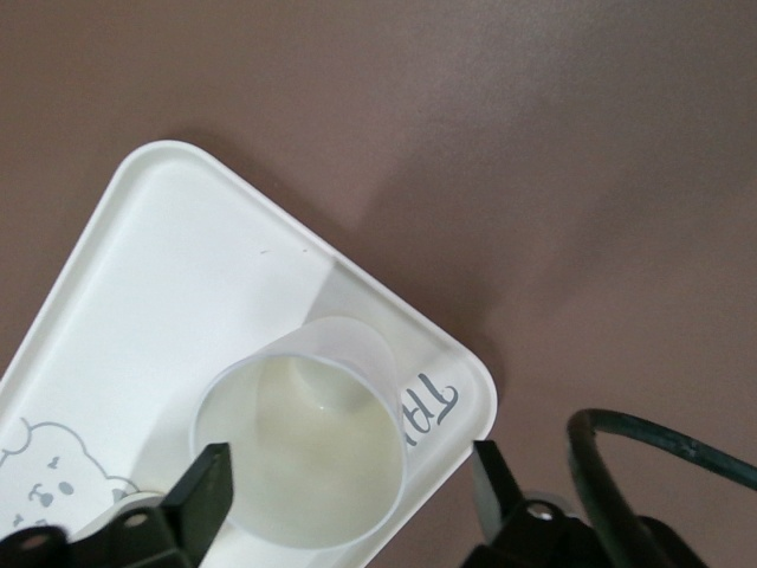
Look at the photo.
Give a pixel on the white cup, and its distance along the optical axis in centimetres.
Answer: (303,456), 20.3 cm
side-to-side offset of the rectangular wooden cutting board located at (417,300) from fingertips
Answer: No rectangular wooden cutting board visible
